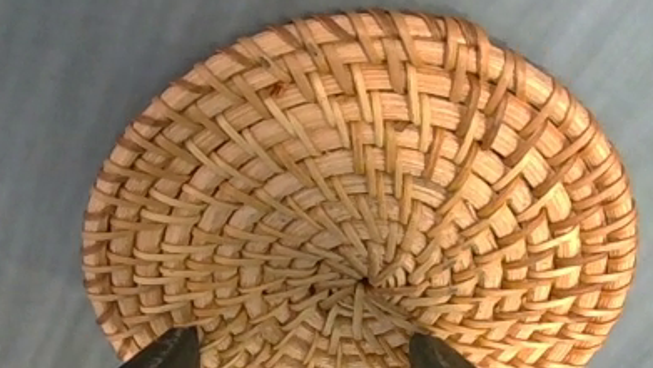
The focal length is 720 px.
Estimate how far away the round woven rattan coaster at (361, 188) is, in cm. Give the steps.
Physical span ~ 10.2 cm
Edge pixels: (111, 340), (602, 133)
Apparent span = sqrt((602 - 111)**2 + (340 - 133)**2) = 533 px
Depth = focal length * physical span / apparent span = 720 * 10.2 / 533 = 13.8 cm
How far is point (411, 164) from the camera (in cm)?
12.5
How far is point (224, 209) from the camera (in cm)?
13.1
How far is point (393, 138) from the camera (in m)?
0.122
